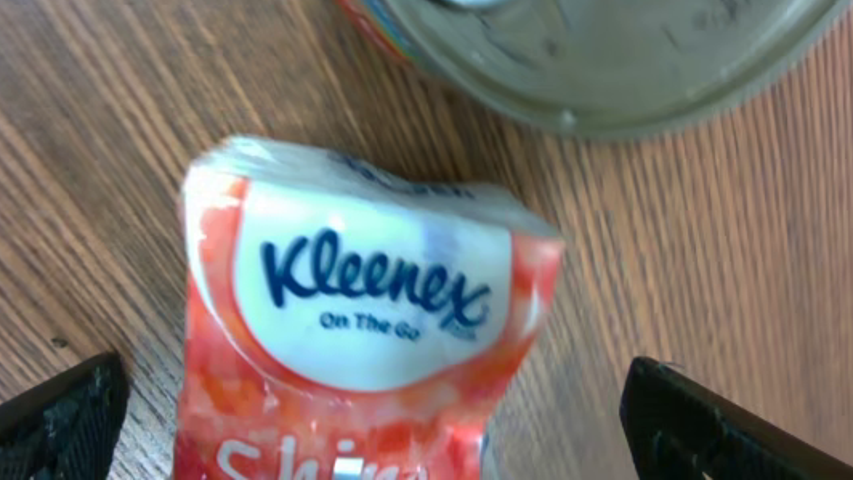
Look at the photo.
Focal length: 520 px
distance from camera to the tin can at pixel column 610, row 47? The z-distance from the camera to the tin can at pixel column 610, row 47 is 6.4 centimeters.
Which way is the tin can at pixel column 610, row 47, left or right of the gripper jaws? To grasp the tin can at pixel column 610, row 47, the jaws have to slide right.
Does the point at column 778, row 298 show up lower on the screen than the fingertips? No.
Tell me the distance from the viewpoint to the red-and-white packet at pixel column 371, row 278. The estimated depth of the red-and-white packet at pixel column 371, row 278 from the camera is 6.7 centimeters.
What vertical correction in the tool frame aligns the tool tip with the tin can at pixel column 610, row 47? In the tool frame, the up-or-down offset from the tool line to the tin can at pixel column 610, row 47 is 6.0 centimeters up.
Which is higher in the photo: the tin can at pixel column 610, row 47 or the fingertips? The tin can at pixel column 610, row 47 is higher in the photo.
